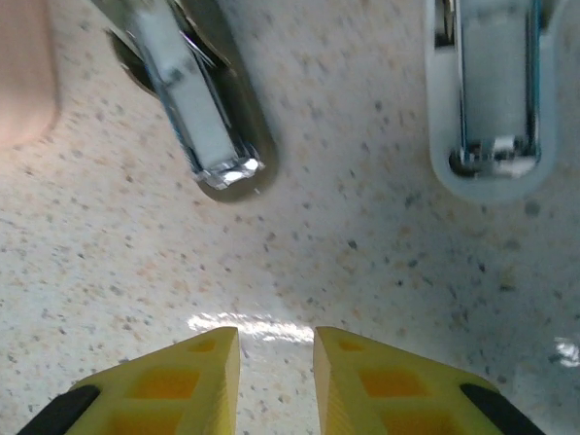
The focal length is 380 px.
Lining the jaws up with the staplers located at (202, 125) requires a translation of 0.8 inches left and 1.8 inches up.
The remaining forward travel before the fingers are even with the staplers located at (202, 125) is 1.5 inches.
